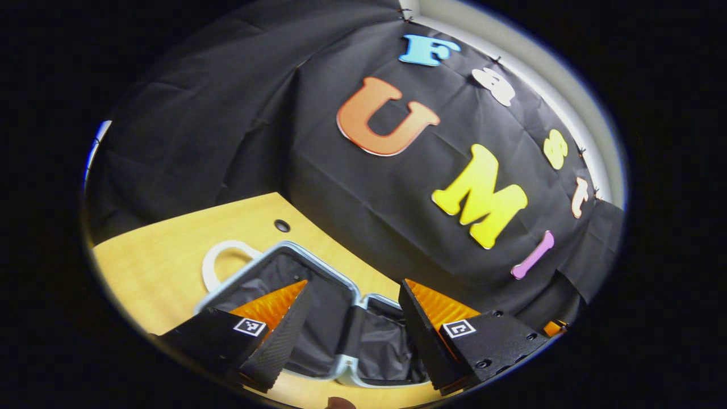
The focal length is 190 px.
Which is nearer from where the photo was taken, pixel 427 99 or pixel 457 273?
pixel 427 99

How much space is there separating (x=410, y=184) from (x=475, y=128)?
0.34 metres

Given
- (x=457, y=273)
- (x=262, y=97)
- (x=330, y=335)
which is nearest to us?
(x=330, y=335)

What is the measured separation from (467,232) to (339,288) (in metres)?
0.46

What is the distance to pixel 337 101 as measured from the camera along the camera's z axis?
1.705ft

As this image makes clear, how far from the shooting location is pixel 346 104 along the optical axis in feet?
1.71

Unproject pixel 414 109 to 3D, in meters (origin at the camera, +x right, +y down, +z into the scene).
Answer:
(0.174, -0.370, 0.501)

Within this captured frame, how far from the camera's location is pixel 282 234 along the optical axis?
0.45 m

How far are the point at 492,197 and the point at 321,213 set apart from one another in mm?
596

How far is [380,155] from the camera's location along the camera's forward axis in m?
0.54

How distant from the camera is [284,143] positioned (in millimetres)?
560

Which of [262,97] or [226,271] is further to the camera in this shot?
[262,97]

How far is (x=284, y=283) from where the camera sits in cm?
27.8

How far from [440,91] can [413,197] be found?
454 millimetres

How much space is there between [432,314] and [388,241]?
50.9 cm

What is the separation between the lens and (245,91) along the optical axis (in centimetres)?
39.8

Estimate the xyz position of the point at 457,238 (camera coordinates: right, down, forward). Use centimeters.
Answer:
(32.5, 12.0, 55.3)

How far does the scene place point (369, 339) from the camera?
0.29 m

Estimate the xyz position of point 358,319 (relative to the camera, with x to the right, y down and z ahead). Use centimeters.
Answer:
(-0.8, 22.7, 27.0)

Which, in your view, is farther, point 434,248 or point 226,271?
point 434,248

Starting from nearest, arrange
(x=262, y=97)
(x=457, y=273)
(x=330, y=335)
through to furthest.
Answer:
(x=330, y=335), (x=262, y=97), (x=457, y=273)

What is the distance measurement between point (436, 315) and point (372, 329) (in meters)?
0.35

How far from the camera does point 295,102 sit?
1.682ft
